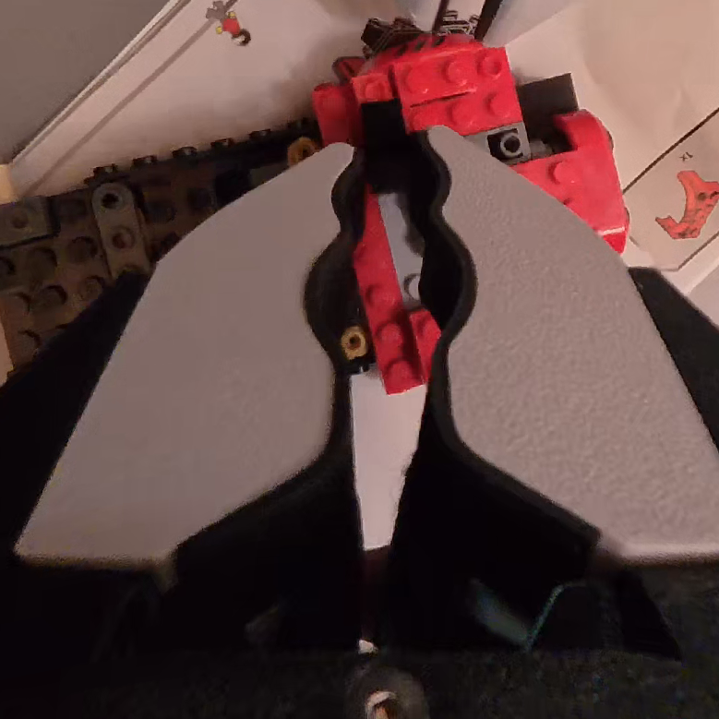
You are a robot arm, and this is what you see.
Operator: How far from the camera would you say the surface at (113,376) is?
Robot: 8.4 cm
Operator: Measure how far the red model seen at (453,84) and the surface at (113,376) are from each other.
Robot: 8.9 cm
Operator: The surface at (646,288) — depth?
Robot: 9.0 cm
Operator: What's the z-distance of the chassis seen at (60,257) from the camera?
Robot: 15.6 cm
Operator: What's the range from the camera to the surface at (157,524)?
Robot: 7.1 cm
